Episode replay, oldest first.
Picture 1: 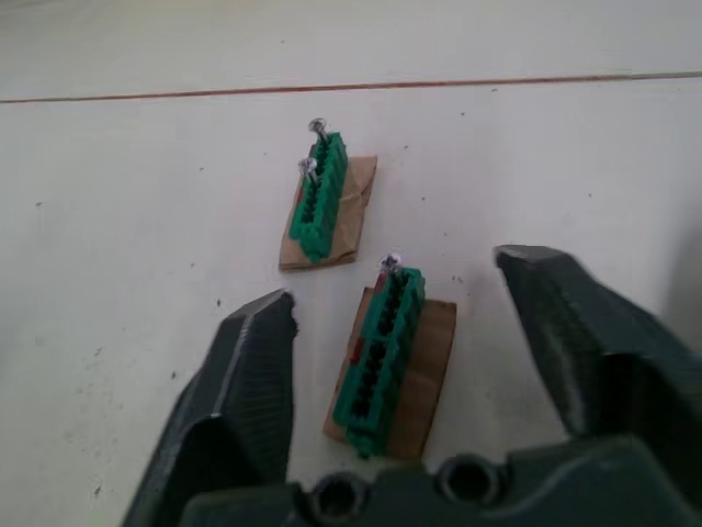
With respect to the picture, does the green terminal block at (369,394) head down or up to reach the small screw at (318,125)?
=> Up
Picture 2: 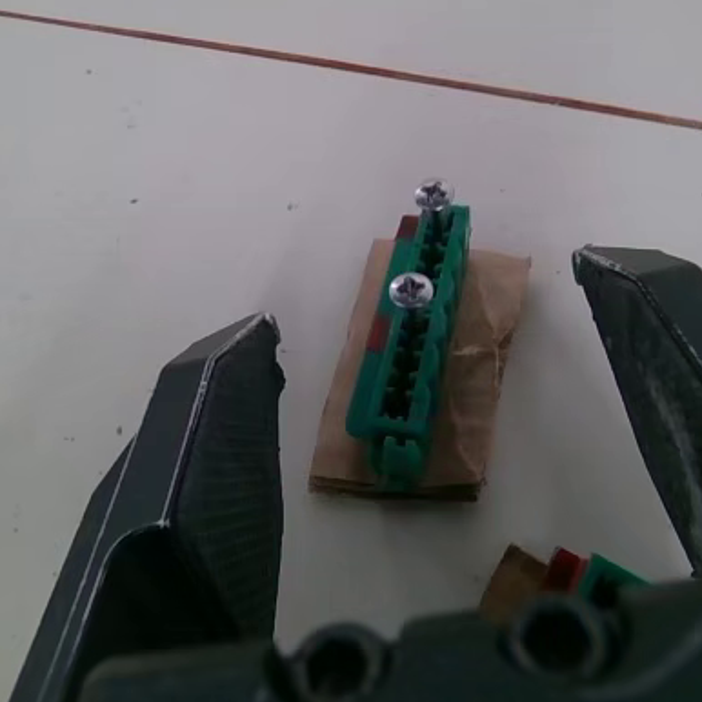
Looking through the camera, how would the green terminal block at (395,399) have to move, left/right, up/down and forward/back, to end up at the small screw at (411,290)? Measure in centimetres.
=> Right 0.3 cm; up 1.4 cm; forward 0.9 cm
